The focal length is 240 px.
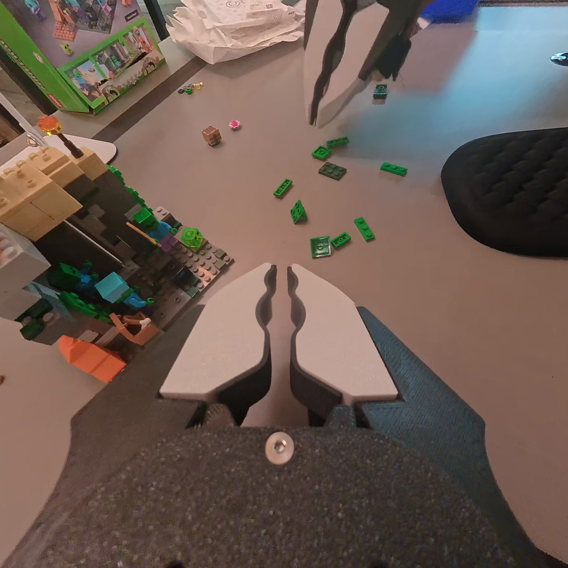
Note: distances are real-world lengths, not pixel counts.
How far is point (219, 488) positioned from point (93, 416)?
0.037m

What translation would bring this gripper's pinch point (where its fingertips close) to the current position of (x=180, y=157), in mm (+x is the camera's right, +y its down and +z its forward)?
(-129, -149, 155)

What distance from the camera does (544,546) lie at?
11.1 centimetres

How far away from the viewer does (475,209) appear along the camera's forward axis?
0.609 ft

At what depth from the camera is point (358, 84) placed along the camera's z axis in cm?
20.9

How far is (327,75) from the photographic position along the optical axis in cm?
22.4

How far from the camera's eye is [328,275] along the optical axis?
193 mm

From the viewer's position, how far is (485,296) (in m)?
0.168

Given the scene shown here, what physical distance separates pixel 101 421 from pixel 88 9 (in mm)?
568

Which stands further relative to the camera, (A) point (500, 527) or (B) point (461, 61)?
(B) point (461, 61)

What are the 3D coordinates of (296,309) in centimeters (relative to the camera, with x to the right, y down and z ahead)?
(0.5, 1.1, 10.3)

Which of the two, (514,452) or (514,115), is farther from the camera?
(514,115)

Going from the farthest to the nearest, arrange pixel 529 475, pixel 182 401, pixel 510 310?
pixel 510 310
pixel 529 475
pixel 182 401

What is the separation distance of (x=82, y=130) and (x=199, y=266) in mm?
355

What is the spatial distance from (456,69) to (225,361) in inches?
17.80

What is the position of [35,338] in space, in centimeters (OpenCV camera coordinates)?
(-12.3, 2.7, 11.8)

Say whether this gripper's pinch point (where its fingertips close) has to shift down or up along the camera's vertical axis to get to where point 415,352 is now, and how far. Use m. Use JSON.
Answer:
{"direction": "down", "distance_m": 0.055}

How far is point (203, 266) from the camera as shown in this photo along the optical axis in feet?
0.687

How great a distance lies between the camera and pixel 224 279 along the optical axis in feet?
0.671

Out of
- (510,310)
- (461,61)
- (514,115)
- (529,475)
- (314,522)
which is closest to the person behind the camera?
(314,522)

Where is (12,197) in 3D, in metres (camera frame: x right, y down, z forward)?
(-0.145, -0.046, 0.127)

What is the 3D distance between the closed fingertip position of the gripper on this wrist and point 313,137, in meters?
0.217

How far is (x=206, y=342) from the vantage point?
3.06 inches

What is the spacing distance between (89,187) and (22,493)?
0.197 metres

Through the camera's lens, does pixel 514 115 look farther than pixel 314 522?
Yes

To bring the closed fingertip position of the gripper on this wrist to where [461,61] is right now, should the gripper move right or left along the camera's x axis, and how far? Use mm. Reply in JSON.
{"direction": "right", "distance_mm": 236}

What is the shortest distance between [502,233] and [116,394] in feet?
0.796
